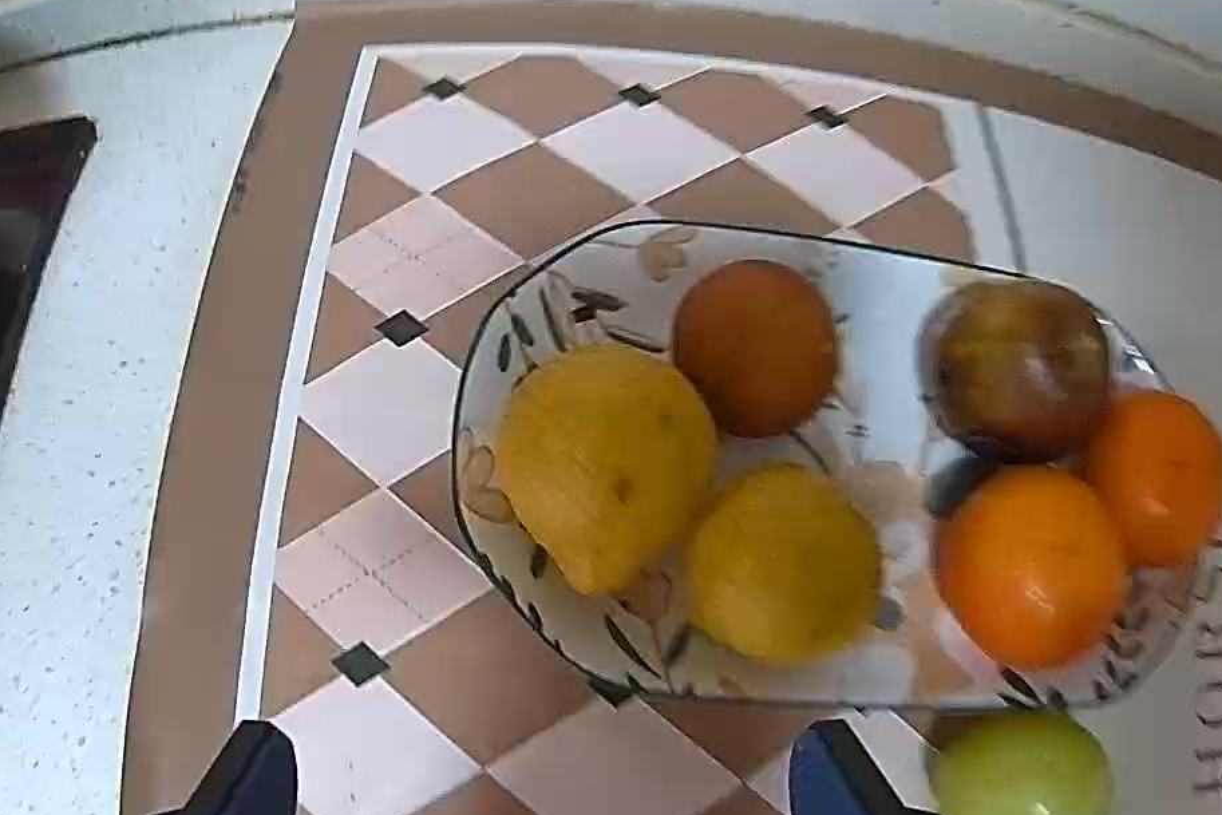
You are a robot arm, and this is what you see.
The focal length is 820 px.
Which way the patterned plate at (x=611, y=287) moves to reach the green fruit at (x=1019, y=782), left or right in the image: right.
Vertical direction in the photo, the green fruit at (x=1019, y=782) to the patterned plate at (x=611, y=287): up.
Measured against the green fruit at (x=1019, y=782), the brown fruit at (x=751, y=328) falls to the left in the image.
